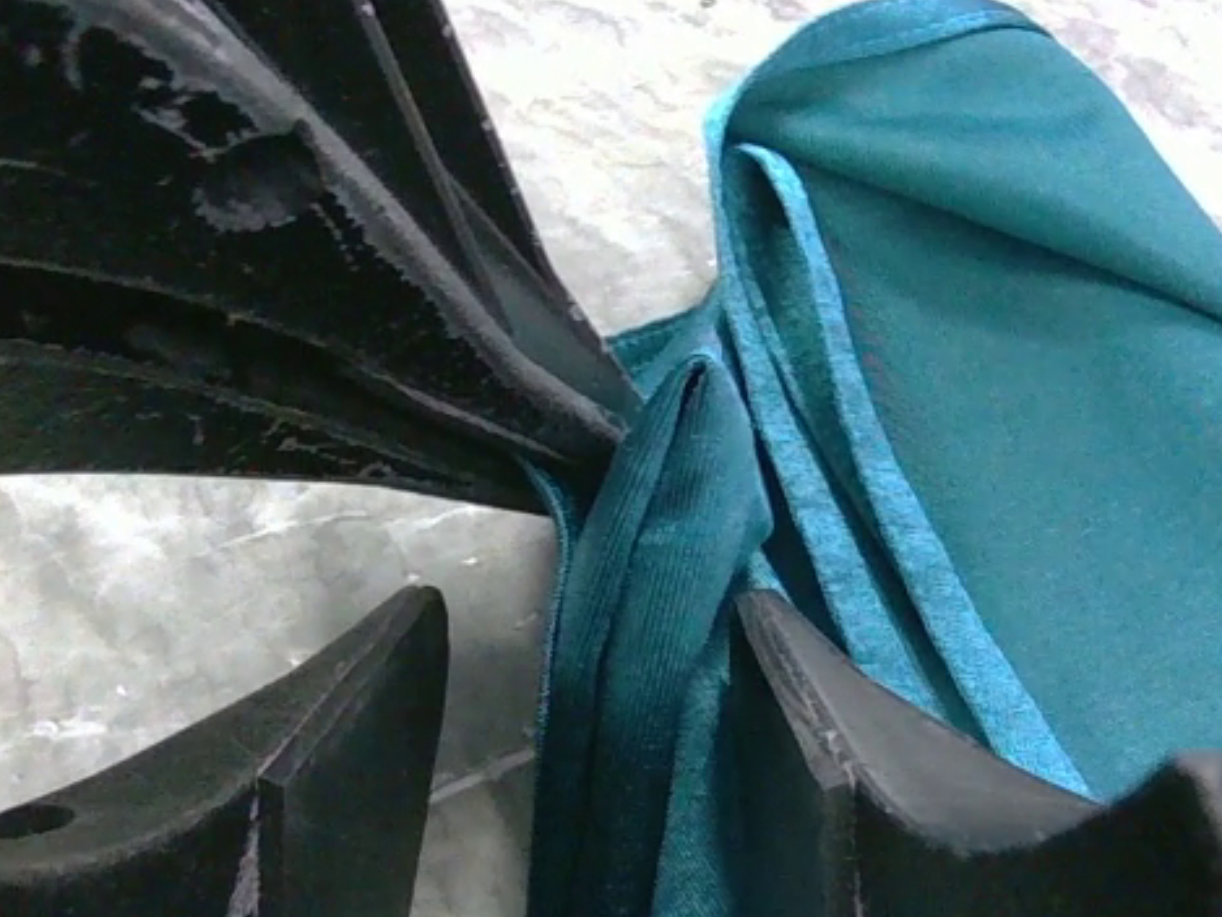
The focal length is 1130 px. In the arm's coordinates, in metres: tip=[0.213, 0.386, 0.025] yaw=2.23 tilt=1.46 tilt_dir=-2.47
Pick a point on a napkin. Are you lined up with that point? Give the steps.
Napkin: at (1124, 451)
Where the gripper would land if lowered straight down: (589, 613)
Gap right in the picture ≈ 0.077 m
Gap up in the picture ≈ 0.025 m
Picture right, in the arm's axes = (cos(yaw), sin(yaw)) = (cos(2.23), sin(2.23)) = (-0.612, 0.790)
Picture up, in the arm's axes = (-sin(yaw), cos(yaw)) = (-0.790, -0.612)
Move = gap right · picture right + gap up · picture up = 0.077 · (-0.612, 0.790) + 0.025 · (-0.790, -0.612) = (-0.067, 0.046) m
Goal = tip + move = (0.213, 0.386) + (-0.067, 0.046) = (0.146, 0.432) m
Length of the move = √((-0.067)² + 0.046²) = 0.081 m
Lined up (within 0.02 m)? 0.081 ≥ 0.02, so no
